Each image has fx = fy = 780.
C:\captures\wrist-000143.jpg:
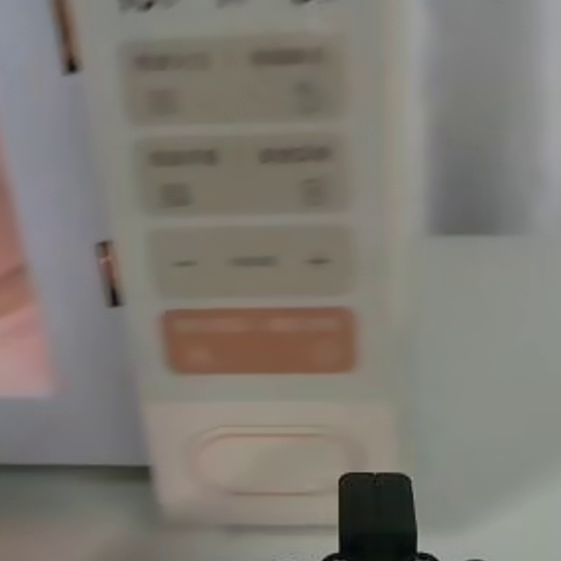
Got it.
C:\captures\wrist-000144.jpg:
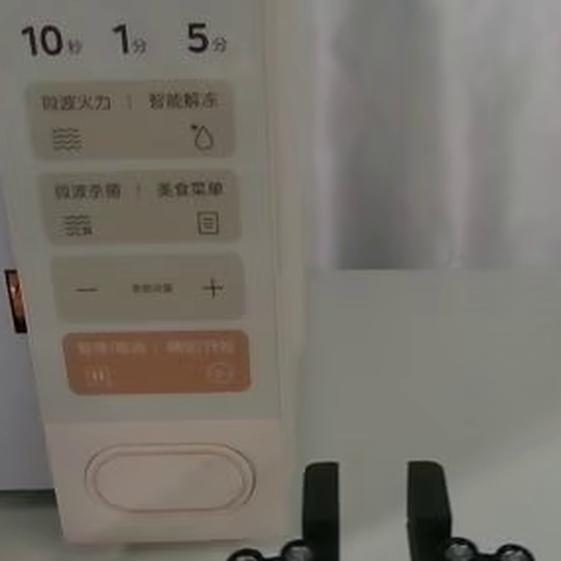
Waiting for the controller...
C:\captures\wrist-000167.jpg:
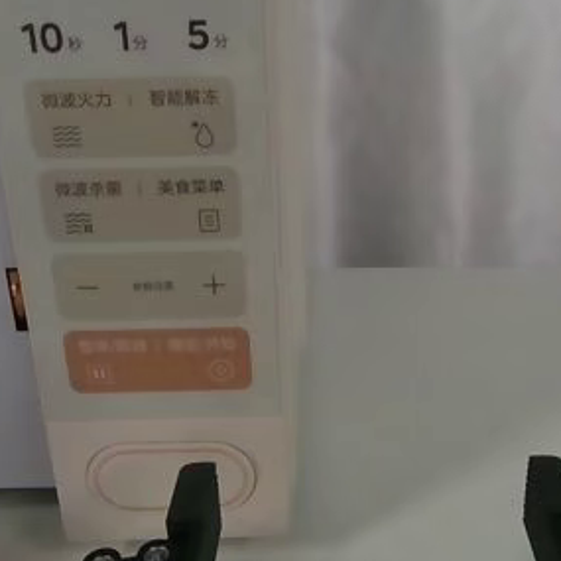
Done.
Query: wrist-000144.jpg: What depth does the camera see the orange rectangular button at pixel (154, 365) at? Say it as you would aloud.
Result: Twenty-five centimetres.
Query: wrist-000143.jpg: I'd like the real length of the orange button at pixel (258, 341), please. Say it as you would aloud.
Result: Six centimetres.
